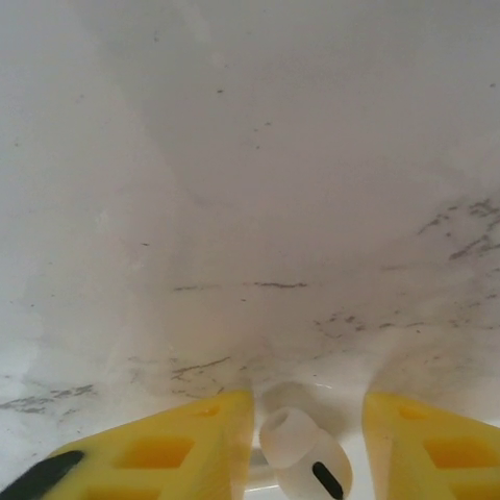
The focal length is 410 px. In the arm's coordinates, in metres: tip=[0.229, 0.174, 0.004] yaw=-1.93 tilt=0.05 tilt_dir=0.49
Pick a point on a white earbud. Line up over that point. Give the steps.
White earbud: pixel (309, 463)
Spot straight below the gripper: (310, 409)
Gap right in the image ~ 0.000 m
Gap up in the image ~ -0.004 m
Image right, in the arm's axes = (cos(yaw), sin(yaw)) = (cos(-1.93), sin(-1.93)) = (-0.352, -0.936)
Image up, in the arm's axes = (-sin(yaw), cos(yaw)) = (0.936, -0.352)
Move = gap right * image right + gap up * image up = 0.000 * (-0.352, -0.936) + (-0.004) * (0.936, -0.352) = (-0.004, 0.001) m
New position = tip + move = (0.229, 0.174) + (-0.004, 0.001) = (0.225, 0.175) m
Length of the move = sqrt((-0.004)**2 + 0.001**2) = 0.004 m
Lined up to begin with (within 0.02 m)? 0.004 < 0.02, so yes
